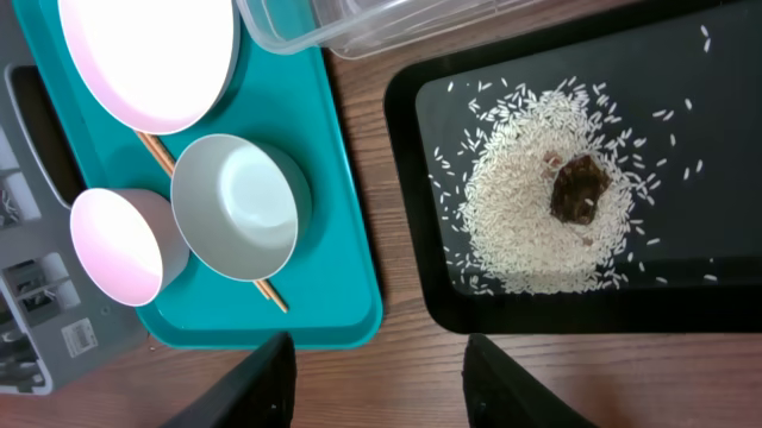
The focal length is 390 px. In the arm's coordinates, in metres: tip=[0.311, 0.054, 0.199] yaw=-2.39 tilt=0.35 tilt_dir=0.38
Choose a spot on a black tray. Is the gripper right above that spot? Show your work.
Black tray: at (684, 307)
Going straight down, the gripper lands at: (469, 181)
Offset right in the image ≈ 0.140 m
Offset up in the image ≈ -0.067 m
Image right, in the arm's axes = (cos(yaw), sin(yaw)) = (cos(-2.39), sin(-2.39)) = (-0.731, -0.683)
Image up, in the arm's axes = (-sin(yaw), cos(yaw)) = (0.683, -0.731)
Move = offset right × image right + offset up × image up = 0.140 × (-0.731, -0.683) + (-0.067) × (0.683, -0.731) = (-0.148, -0.047) m
Target = tip + move = (0.311, 0.054) + (-0.148, -0.047) = (0.163, 0.007) m
Length of the move = √((-0.148)² + (-0.047)²) = 0.155 m
Lined up (within 0.02 m)? 0.155 ≥ 0.02, so no
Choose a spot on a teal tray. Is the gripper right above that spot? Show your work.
Teal tray: at (210, 313)
Going straight down, the gripper lands at: (469, 181)
Offset right in the image ≈ -0.262 m
Offset up in the image ≈ -0.168 m
Image right, in the arm's axes = (cos(yaw), sin(yaw)) = (cos(-2.39), sin(-2.39)) = (-0.731, -0.683)
Image up, in the arm's axes = (-sin(yaw), cos(yaw)) = (0.683, -0.731)
Move = offset right × image right + offset up × image up = -0.262 × (-0.731, -0.683) + (-0.168) × (0.683, -0.731) = (0.077, 0.302) m
Target = tip + move = (0.311, 0.054) + (0.077, 0.302) = (0.388, 0.356) m
Length of the move = √(0.077² + 0.302²) = 0.312 m
Lined up (within 0.02 m)? 0.312 ≥ 0.02, so no
